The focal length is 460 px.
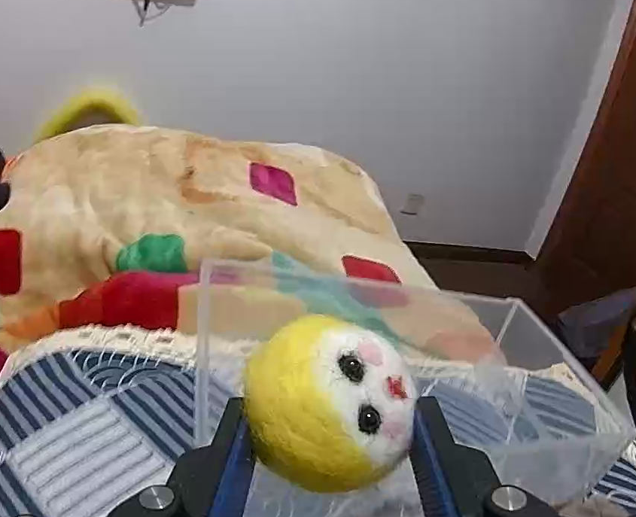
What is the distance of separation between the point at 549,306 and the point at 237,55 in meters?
1.761

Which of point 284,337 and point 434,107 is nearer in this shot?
point 284,337

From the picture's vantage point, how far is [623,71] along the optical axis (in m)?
1.771

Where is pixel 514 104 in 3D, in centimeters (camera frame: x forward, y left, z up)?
(186.4, -86.7, 70.5)

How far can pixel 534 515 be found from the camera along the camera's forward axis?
6.5 cm

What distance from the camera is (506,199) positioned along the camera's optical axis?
2.149m

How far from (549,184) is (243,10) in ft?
5.742

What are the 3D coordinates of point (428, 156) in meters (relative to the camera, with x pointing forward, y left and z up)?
(1.861, -0.455, 0.427)

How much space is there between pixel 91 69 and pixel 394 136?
1131mm

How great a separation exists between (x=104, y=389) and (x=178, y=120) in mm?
1334

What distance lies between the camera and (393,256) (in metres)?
0.752

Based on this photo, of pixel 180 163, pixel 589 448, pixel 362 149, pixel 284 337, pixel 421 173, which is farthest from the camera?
pixel 421 173

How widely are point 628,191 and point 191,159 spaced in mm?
1944

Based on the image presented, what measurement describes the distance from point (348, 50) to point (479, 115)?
677mm

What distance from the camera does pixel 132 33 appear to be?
122.9 cm

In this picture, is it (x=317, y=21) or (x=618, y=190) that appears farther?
(x=618, y=190)

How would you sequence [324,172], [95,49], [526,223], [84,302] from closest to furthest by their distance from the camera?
1. [84,302]
2. [324,172]
3. [95,49]
4. [526,223]

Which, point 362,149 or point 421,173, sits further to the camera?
point 421,173

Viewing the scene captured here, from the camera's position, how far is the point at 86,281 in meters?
0.542

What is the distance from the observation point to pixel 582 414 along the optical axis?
0.265 m

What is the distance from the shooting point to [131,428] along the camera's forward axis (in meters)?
0.239

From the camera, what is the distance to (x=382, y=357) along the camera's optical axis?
0.110 m

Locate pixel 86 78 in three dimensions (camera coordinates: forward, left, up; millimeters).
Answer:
(1244, 723, 572)
